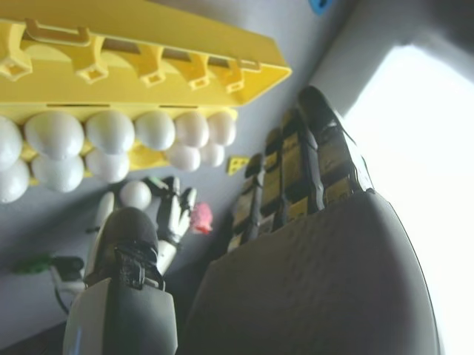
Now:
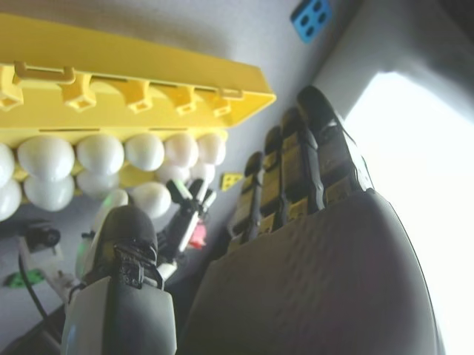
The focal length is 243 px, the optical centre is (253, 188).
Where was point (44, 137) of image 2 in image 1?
[52, 113]
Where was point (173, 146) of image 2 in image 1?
[184, 125]
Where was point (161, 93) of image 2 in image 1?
[172, 67]
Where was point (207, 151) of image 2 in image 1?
[217, 131]
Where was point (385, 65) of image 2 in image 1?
[402, 37]
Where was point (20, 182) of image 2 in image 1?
[27, 162]
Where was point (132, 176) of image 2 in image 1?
[143, 156]
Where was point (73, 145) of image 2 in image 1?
[82, 122]
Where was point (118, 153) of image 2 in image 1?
[129, 131]
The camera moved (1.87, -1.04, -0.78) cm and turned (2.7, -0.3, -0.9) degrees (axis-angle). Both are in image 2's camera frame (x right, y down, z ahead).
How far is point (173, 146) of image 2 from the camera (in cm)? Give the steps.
In image 1: (184, 125)
Lens distortion: small
Corrected for the turn = (184, 125) rotated by (-2.7, 0.3, 0.9) degrees = (187, 136)
Parallax in x = 187 - 173 = 14 px
Pixels from centre = 187 - 253 = -66 px
Depth = (focal length * move right - pixels from centre * move ahead) / parallax = (243 * 1.87 - (-66) * (-0.78)) / 14 = (454.41 - 51.48) / 14 = 402.93 / 14 = 28.8 cm
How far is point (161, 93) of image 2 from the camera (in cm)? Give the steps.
In image 1: (172, 67)
Lens distortion: small
Corrected for the turn = (172, 67) rotated by (-2.7, 0.3, 0.9) degrees = (177, 80)
Parallax in x = 177 - 161 = 16 px
Pixels from centre = 177 - 253 = -76 px
Depth = (focal length * move right - pixels from centre * move ahead) / parallax = (243 * 1.87 - (-76) * (-0.78)) / 16 = (454.41 - 59.28) / 16 = 395.13 / 16 = 24.7 cm
